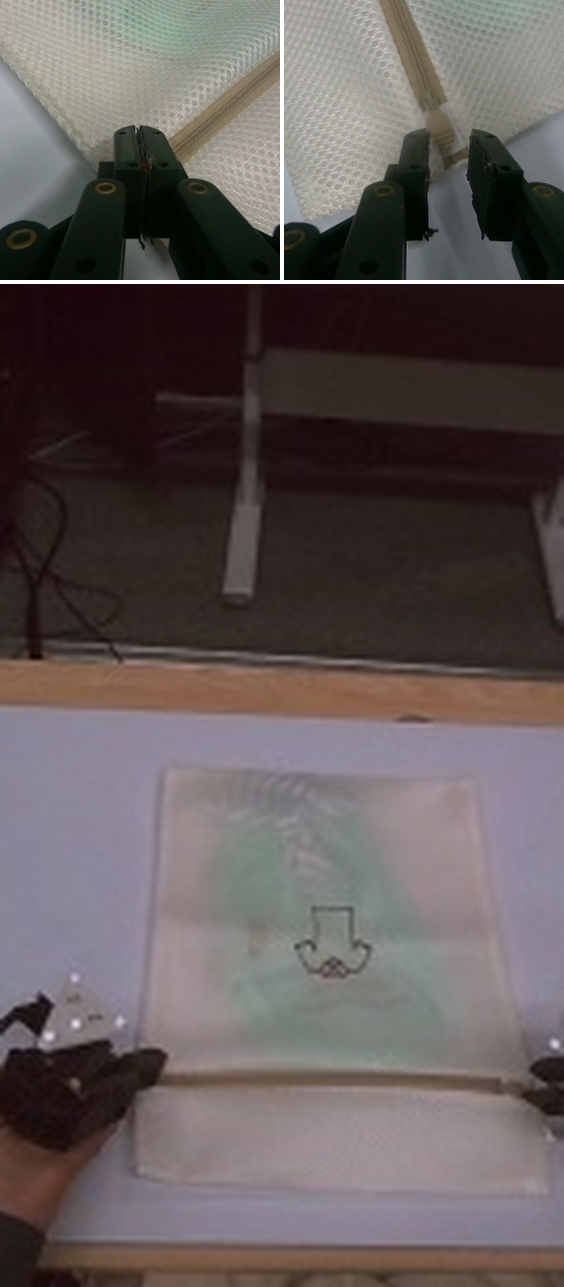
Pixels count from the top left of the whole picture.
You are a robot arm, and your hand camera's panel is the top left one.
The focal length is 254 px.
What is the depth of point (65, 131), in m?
0.113
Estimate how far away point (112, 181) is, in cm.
7.2
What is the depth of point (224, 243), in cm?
5.2
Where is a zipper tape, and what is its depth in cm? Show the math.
Location: (262, 72)
Edge pixels: (257, 66), (272, 83)
Apparent span = √((272 - 257)² + (83 - 66)²) = 23 px
Actual span ≈ 1.3 cm
Distance from the camera = focal length × actual span / apparent span = 254 × 1.3 / 23 = 14.4 cm
